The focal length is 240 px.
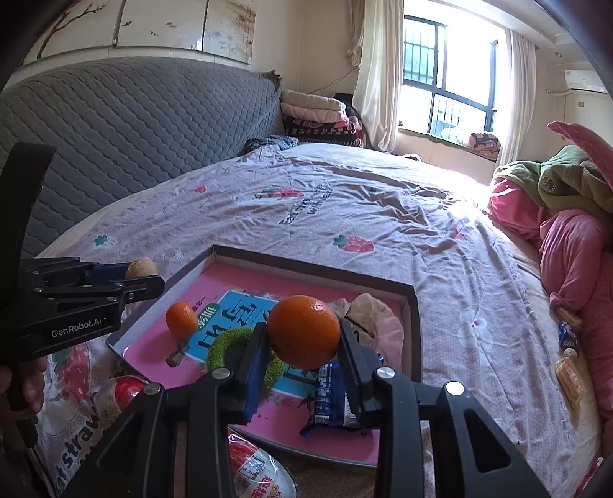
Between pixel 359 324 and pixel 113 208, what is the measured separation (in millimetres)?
735

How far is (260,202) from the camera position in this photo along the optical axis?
543 mm

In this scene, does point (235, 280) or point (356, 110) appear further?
point (356, 110)

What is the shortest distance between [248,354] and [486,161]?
314.8 centimetres

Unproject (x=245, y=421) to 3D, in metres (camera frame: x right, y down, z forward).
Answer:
(-0.020, 0.052, 0.066)

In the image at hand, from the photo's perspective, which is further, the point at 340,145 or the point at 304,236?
the point at 340,145

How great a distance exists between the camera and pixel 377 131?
82.28 inches

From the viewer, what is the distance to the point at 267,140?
123.1cm

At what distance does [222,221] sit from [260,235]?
0.097 m

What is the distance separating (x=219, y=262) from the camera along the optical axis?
1.177 feet

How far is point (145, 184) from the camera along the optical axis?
0.678 metres

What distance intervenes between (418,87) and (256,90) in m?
2.497

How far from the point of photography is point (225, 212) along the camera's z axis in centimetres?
49.1

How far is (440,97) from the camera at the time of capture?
2.201 meters

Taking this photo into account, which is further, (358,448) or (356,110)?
(356,110)

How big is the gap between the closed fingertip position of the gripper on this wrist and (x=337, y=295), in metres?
0.183

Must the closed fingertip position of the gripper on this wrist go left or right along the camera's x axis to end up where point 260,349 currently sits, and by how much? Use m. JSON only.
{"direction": "left", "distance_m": 0.020}

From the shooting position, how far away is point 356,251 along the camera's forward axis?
403 mm

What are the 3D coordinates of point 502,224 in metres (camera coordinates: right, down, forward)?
(0.688, -0.152, 0.589)

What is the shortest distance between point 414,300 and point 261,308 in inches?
7.44

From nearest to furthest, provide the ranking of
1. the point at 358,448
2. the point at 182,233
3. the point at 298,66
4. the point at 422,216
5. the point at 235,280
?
the point at 358,448 → the point at 235,280 → the point at 182,233 → the point at 422,216 → the point at 298,66

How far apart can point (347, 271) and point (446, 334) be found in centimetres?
15.9

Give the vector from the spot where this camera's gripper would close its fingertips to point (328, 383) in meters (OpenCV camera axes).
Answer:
(0.018, 0.054, 0.040)

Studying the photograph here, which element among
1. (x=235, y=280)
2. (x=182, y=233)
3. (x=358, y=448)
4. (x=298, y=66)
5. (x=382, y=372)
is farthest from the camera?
(x=298, y=66)

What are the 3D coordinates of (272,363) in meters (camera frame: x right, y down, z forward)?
(-0.028, 0.085, 0.196)

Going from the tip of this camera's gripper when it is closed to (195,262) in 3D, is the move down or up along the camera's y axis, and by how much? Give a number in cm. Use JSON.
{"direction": "up", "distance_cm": 4.4}

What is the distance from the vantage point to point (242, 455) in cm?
10.8
